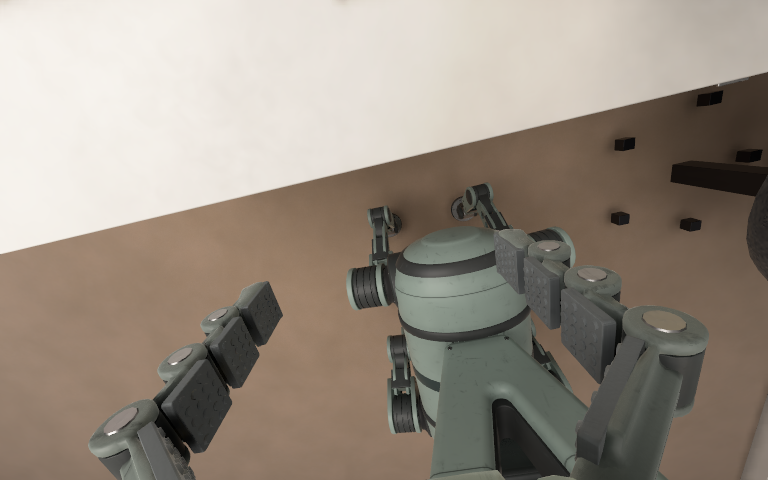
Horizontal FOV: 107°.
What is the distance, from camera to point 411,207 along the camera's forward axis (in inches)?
41.34

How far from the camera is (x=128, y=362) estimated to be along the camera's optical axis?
4.329ft

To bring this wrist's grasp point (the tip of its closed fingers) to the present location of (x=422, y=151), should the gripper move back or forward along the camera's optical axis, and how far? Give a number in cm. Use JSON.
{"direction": "forward", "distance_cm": 12.5}

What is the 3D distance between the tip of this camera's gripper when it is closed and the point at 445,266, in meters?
0.34

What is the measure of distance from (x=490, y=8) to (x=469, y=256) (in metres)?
0.33

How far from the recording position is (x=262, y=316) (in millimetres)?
136

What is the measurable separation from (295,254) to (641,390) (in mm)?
1137

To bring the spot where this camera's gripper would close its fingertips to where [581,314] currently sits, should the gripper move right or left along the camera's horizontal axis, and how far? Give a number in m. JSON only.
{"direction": "right", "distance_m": 0.057}

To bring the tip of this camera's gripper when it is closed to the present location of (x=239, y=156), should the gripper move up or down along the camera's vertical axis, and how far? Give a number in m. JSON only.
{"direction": "up", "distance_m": 0.100}

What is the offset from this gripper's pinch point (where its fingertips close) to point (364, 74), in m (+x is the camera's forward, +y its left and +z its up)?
(0.102, 0.016, 0.165)

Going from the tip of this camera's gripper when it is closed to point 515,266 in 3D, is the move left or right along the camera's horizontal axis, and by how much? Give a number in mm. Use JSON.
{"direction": "right", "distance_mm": 57}

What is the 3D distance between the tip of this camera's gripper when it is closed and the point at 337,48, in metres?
0.21

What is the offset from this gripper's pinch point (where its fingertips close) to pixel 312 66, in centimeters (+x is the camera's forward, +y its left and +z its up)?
(10.1, 6.2, 17.1)

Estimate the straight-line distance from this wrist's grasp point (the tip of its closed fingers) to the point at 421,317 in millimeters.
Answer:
391

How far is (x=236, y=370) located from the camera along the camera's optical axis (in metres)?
0.11

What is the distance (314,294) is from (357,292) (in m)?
0.66

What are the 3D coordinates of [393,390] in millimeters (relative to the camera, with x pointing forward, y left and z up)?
(768, -26, -406)

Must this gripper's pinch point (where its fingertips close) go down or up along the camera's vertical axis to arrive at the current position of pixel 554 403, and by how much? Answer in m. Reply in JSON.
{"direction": "down", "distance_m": 0.191}

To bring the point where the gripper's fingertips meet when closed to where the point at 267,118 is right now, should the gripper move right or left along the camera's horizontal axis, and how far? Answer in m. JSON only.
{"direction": "left", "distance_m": 0.107}

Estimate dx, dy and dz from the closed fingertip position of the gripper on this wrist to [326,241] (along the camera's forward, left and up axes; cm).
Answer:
(95.1, 22.2, 1.3)
